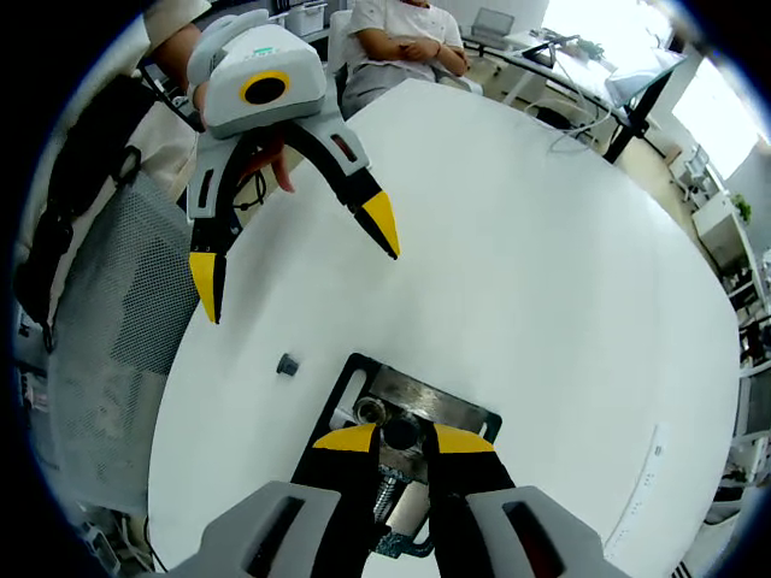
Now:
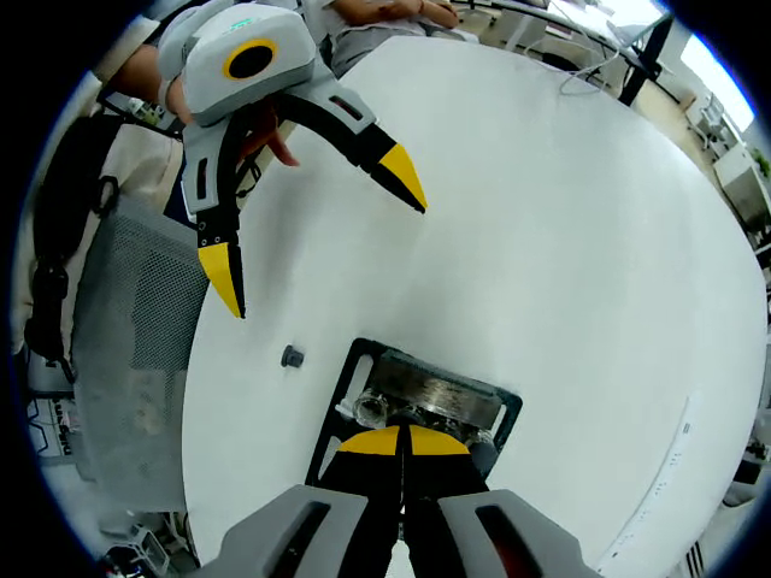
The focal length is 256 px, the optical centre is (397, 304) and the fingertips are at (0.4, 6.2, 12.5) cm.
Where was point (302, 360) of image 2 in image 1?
[296, 369]
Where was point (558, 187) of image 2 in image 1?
[535, 234]
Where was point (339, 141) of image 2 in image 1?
[331, 178]
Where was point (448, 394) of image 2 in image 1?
[441, 404]
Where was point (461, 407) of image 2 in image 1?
[453, 416]
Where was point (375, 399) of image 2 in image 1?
[375, 403]
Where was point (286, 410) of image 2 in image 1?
[276, 414]
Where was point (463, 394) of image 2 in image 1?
[454, 405]
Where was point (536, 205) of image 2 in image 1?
[512, 248]
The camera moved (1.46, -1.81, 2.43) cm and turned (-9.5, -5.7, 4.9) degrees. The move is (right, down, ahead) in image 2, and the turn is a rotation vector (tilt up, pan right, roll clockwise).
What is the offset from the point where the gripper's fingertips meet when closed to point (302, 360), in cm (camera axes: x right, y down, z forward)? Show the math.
Match in image 1: (296, 369)
Lens distortion: small
Without the rotation = (296, 369) rotated by (9.5, 5.7, -4.9) degrees = (331, 331)
Shift in x = 331 − 302 = 29 px
Pixels from centre = 331 − 397 = -66 px
Depth = (focal length × move right − pixels from centre × move ahead) ÷ shift = (256 × 1.46 − (-66) × 2.43) ÷ 29 = (373.76 − (-160.38)) ÷ 29 = 534.14 ÷ 29 = 18.4 cm
Right of the camera ≈ -7.4 cm
Down from the camera ≈ 4.3 cm
From the fingertips = (right, down, depth) − fingertips = (-7.4, 4.3, 18.4) − (0.4, 6.2, 12.5) = (-7.8, -1.9, 5.9) cm
Between the fingers? no
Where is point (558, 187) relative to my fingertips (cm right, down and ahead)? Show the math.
Match in image 1: (535, 234)
Lens distortion: too large to triangulate
Estimated depth ≈ 19.2 cm
Right of the camera ≈ 15.5 cm
Down from the camera ≈ -11.4 cm
From the fingertips = (right, down, depth) − fingertips = (15.5, -11.4, 19.2) − (0.4, 6.2, 12.5) = (15.1, -17.6, 6.7) cm
Between the fingers? no
